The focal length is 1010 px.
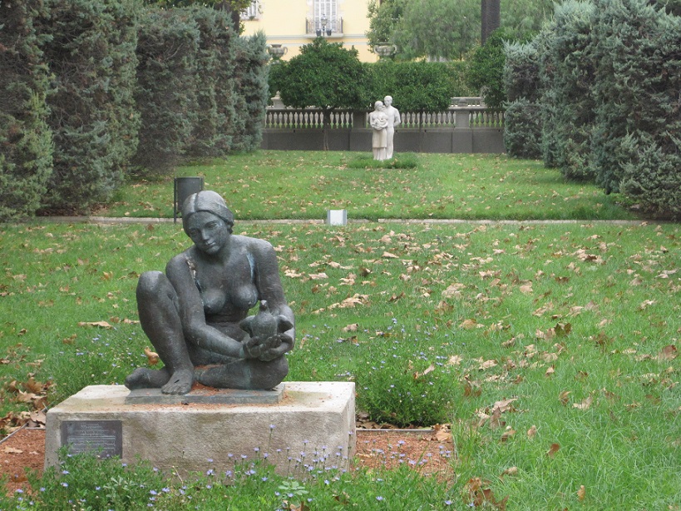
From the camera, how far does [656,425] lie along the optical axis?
17.9ft

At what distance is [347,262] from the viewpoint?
36.6ft

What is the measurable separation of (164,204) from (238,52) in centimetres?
1316

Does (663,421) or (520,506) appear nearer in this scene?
(520,506)

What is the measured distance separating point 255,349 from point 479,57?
110ft

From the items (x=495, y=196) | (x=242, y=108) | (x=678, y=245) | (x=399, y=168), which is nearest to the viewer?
(x=678, y=245)

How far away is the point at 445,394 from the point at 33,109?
1018 cm

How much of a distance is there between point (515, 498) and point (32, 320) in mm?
5197

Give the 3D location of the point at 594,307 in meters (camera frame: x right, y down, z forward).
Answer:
(2.16, 0.44, 8.57)

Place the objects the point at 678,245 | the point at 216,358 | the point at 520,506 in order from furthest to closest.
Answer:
1. the point at 678,245
2. the point at 216,358
3. the point at 520,506

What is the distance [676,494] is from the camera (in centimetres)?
455

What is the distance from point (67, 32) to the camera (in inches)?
614

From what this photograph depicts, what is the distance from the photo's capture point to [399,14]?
66.1 meters

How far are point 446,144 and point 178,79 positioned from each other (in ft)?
59.5

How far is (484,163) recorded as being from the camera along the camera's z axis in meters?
27.6

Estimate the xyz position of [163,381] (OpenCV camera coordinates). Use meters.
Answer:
(-0.92, 0.65, 5.23)

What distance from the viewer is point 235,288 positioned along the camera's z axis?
5367 millimetres

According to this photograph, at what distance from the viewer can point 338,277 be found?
33.8 feet

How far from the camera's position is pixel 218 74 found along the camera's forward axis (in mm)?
26625

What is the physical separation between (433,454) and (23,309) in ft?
16.2

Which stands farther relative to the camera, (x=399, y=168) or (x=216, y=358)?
(x=399, y=168)

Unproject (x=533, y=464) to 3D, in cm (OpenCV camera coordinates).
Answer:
(94, 102, 493)
